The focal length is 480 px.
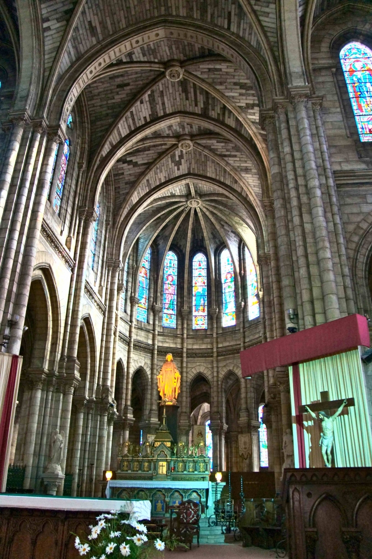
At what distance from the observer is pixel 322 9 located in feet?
57.0

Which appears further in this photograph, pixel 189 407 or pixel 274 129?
pixel 189 407

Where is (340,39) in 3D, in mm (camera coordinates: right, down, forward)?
(5586, -8660, 17516)

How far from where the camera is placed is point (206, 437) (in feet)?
116

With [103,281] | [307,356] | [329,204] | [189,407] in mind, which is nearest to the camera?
[307,356]

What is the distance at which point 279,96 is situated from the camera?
15.0 m

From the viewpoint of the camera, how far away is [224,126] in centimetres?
2283

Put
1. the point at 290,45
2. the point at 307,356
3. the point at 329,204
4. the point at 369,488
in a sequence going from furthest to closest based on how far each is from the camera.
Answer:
the point at 290,45
the point at 329,204
the point at 307,356
the point at 369,488

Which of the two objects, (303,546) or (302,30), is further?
(302,30)

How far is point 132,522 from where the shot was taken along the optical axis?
14.9 feet

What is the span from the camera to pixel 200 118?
23.3 m

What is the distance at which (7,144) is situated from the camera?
1527 centimetres

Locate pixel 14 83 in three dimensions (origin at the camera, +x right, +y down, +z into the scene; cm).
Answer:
(-624, -711, 1759)

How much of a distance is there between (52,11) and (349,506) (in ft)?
56.4

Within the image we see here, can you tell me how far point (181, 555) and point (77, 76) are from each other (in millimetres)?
15510

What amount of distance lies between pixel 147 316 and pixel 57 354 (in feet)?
45.7

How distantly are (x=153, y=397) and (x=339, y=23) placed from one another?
21.1 meters

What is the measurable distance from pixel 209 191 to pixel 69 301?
44.7ft

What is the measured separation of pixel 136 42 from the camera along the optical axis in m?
18.8

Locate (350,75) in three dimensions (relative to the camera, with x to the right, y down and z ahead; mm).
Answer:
(5729, -7133, 16906)

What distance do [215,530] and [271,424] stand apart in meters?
8.00

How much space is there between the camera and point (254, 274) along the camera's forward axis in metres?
30.5

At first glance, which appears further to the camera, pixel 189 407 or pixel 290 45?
pixel 189 407
